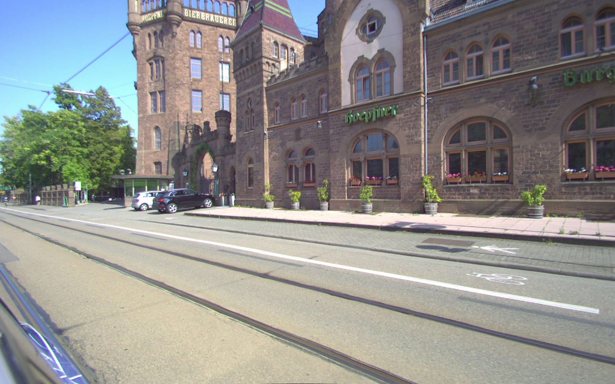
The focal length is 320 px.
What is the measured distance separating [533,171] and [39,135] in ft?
214

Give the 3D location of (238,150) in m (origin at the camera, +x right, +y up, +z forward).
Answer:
(-4.65, 2.87, 23.25)

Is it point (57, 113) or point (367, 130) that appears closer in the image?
point (367, 130)

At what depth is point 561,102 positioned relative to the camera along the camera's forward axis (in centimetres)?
1109

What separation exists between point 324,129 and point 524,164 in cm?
966

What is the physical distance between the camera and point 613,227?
29.6 ft

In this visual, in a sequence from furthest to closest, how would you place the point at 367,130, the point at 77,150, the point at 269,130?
the point at 77,150 > the point at 269,130 > the point at 367,130

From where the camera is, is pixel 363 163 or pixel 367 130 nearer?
pixel 367 130

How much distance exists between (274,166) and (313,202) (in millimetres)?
4026

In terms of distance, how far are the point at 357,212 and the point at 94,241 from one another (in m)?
11.0

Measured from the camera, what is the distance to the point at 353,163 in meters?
16.6

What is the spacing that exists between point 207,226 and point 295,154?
7.03 m

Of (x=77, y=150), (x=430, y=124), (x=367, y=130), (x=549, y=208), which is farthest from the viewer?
(x=77, y=150)

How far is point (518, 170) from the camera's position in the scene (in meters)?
11.9

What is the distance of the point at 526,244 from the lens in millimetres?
8137

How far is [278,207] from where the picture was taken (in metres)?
20.4

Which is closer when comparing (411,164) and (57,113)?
(411,164)

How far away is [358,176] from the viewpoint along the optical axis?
18.5m

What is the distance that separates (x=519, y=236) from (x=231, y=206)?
1862 cm

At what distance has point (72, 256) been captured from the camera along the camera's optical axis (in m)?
7.78

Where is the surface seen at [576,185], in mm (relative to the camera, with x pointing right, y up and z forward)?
(9246, 176, 10815)

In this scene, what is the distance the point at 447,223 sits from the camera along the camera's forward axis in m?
11.2

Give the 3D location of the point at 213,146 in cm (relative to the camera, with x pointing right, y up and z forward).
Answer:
(-755, 370, 2716)
